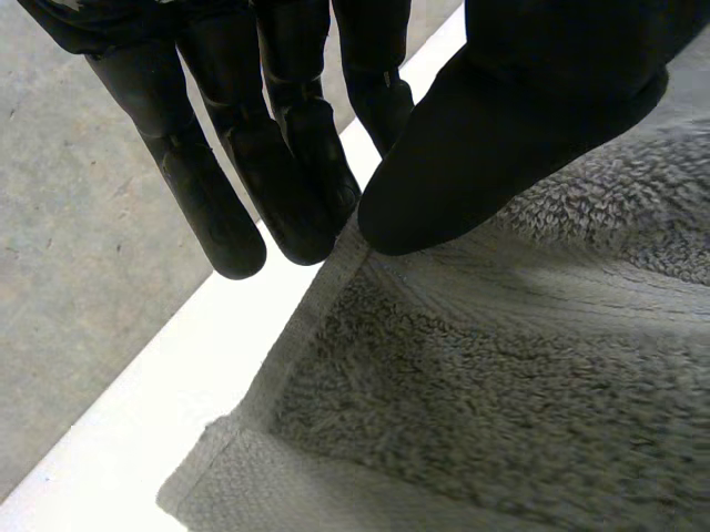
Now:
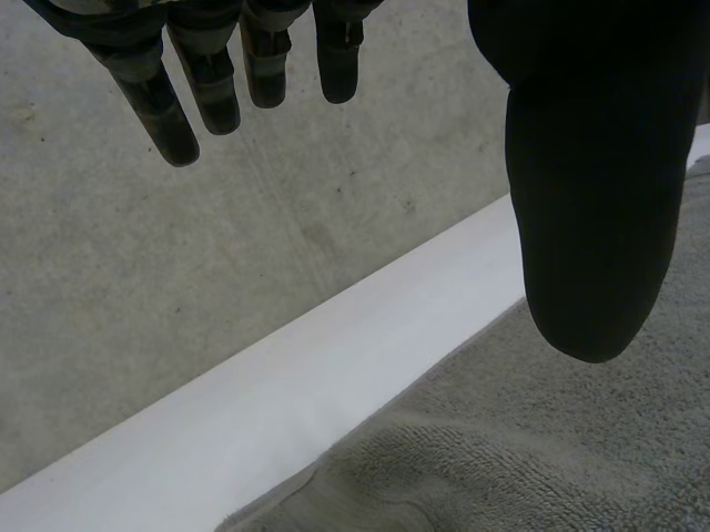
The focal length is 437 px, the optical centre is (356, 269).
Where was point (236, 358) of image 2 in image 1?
[209, 282]
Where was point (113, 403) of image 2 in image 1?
[84, 376]
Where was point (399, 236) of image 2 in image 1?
[346, 95]
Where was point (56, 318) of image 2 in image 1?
out of view
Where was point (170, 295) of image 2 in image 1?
[101, 232]
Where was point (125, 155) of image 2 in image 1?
out of view
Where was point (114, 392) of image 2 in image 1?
[80, 364]
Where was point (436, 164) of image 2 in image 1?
out of view
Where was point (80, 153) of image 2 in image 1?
out of view
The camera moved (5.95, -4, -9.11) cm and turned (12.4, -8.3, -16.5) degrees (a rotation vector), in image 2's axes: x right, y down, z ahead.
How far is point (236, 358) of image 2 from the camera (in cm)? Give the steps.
Match in image 1: (209, 282)
Lens distortion: small
Without the rotation = (209, 282) rotated by (-12.4, 8.3, 16.5) degrees = (263, 342)
Parallax in x = 263 - 236 = 27 px
Pixels from centre = 263 - 356 = -93 px
Depth = (focal length · move right - pixels from centre · move ahead) / parallax = (437 · 5.95 - (-93) · (-9.11)) / 27 = (2600.15 - 847.23) / 27 = 1752.92 / 27 = 64.9 cm
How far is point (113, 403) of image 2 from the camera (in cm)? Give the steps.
Match in image 1: (84, 376)
Lens distortion: small
Without the rotation = (84, 376) rotated by (-12.4, 8.3, 16.5) degrees = (121, 395)
Parallax in x = 121 - 113 = 8 px, too small to triangulate
Estimated depth ≈ 59.4 cm
